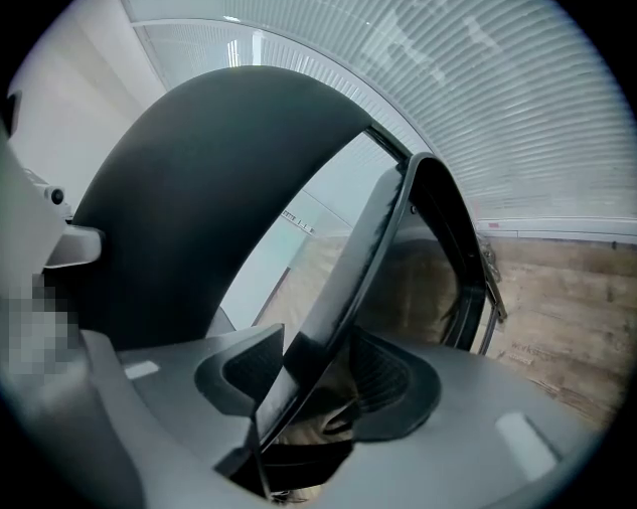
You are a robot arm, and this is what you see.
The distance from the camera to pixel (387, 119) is 0.43 m.
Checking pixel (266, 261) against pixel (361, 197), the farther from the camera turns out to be pixel (266, 261).
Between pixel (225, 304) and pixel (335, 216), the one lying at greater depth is pixel (225, 304).
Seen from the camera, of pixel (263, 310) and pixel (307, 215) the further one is pixel (263, 310).
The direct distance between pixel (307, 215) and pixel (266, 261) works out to 2.00 m.
